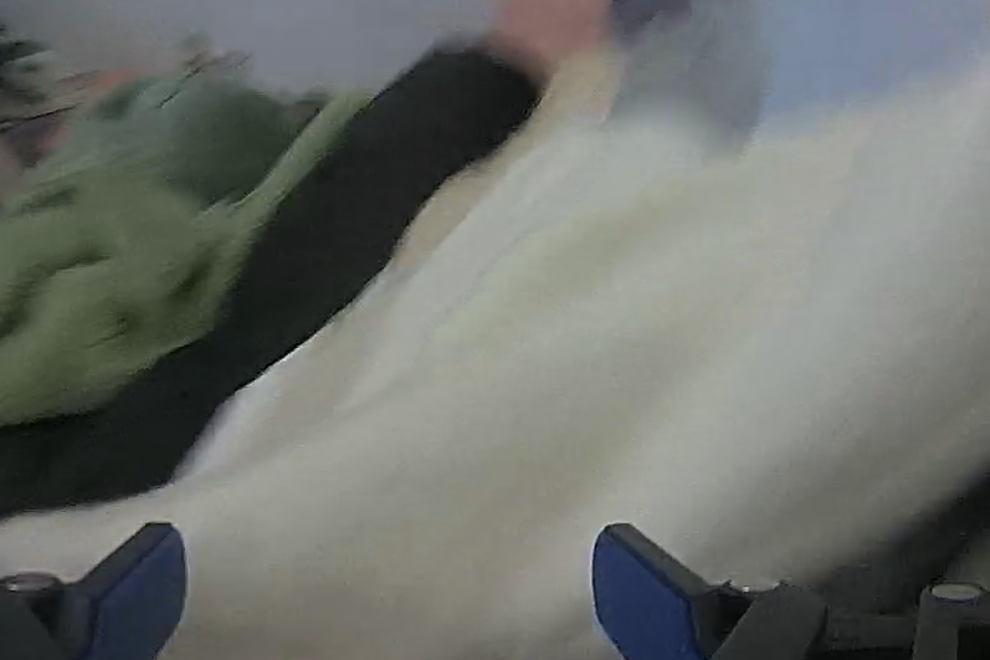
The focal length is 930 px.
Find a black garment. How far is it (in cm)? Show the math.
Pixel: (452, 110)
Endpoints: (18, 511), (519, 71)
Span in the image = sqrt((519 - 18)**2 + (511 - 71)**2) = 667 px
Real span ~ 55.9 cm
Distance = focal length * real span / span in the image = 930 * 55.9 / 667 = 77.9 cm
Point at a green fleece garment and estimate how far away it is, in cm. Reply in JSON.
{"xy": [114, 255], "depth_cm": 81.9}
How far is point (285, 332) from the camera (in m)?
0.740
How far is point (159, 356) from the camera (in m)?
0.770
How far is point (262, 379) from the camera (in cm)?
72.7
